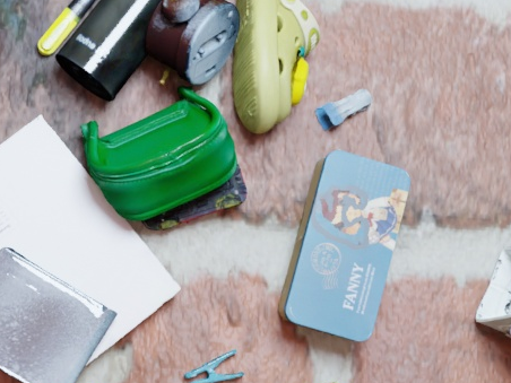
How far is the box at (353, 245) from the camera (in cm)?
97.6
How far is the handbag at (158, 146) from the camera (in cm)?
95.0
